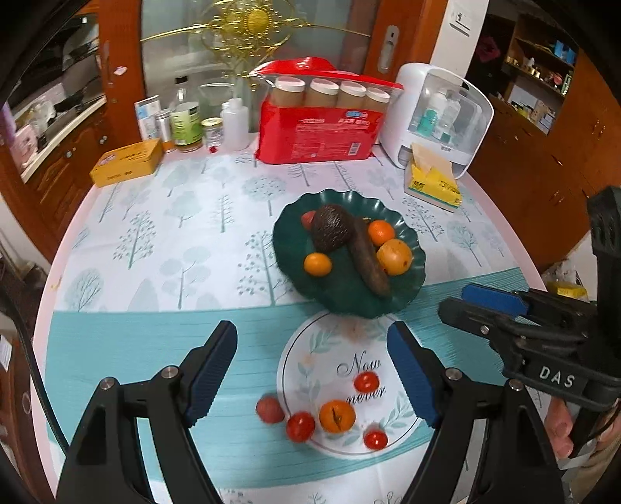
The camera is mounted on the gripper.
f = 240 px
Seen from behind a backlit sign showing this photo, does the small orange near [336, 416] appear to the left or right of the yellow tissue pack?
right
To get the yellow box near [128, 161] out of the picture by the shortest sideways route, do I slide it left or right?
left
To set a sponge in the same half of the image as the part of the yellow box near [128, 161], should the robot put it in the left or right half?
left
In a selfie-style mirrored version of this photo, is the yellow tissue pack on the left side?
yes
